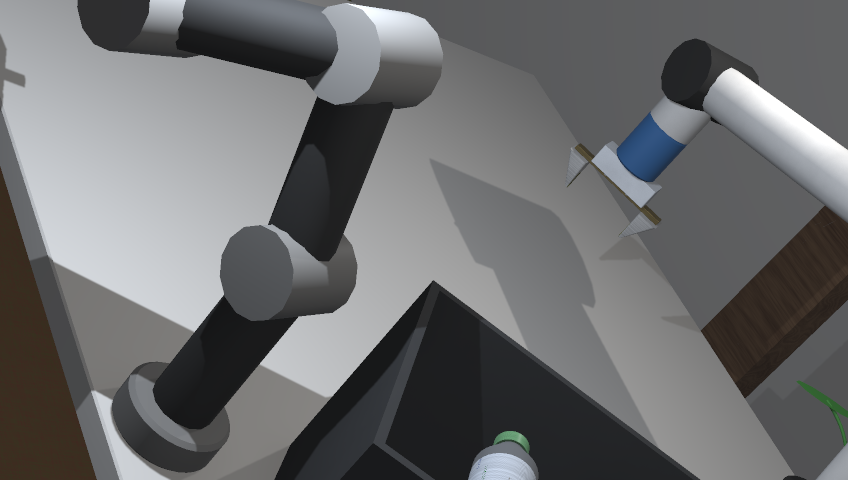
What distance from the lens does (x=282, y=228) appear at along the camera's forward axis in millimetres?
1217

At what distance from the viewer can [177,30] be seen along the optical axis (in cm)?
115.6

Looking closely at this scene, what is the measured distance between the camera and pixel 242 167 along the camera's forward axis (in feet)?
5.745

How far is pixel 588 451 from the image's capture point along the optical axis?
4.504ft

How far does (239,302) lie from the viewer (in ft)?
4.032

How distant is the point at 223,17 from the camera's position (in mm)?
1155

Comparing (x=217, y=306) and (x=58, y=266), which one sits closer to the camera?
(x=217, y=306)

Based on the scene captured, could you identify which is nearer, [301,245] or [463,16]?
[301,245]

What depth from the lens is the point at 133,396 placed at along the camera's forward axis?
1291 mm

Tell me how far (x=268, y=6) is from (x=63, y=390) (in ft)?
4.622

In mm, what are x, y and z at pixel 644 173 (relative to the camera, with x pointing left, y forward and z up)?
(-255, 1833, 77)

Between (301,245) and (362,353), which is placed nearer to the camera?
(301,245)

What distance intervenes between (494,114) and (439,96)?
0.383 feet

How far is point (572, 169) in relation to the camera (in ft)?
6.169

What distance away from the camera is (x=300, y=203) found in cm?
120.8

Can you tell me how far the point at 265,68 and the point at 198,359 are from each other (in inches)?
9.79

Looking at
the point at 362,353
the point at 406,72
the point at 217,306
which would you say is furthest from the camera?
the point at 362,353

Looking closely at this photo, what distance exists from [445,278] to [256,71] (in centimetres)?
35.3

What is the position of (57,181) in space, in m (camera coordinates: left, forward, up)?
(0.349, 1.509, 0.056)

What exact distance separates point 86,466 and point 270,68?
1314mm

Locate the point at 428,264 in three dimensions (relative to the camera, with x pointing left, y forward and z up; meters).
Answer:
(-0.005, 1.857, -0.029)

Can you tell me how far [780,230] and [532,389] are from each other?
236.1 centimetres

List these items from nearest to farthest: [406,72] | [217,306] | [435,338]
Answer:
[406,72] < [217,306] < [435,338]
